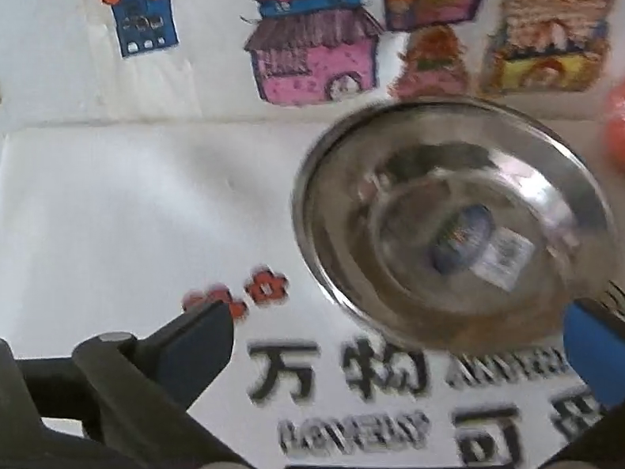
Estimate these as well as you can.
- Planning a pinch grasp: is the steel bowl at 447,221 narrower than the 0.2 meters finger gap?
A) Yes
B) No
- A)
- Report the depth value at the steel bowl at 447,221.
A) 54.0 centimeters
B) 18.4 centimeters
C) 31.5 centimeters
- C)
